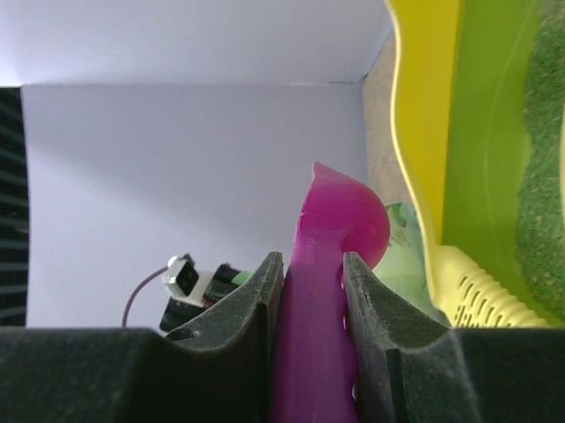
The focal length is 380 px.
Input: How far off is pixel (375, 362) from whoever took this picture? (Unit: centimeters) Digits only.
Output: 6
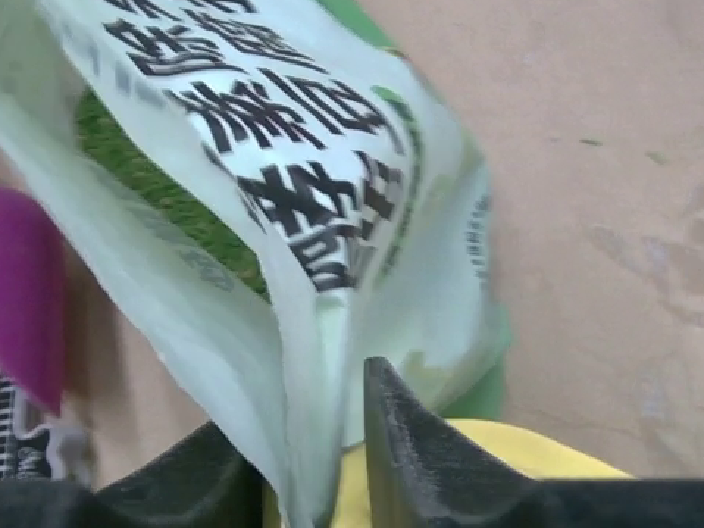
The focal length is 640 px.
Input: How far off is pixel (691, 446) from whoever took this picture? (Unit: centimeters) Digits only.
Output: 28
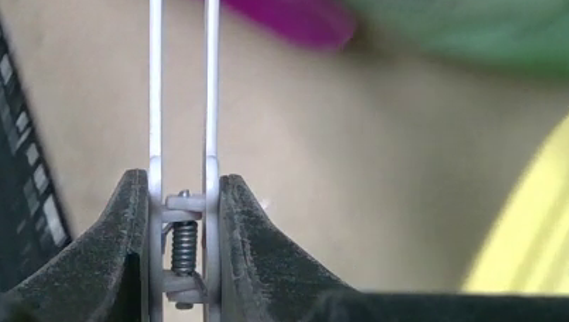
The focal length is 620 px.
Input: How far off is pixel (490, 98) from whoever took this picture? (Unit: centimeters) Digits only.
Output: 30
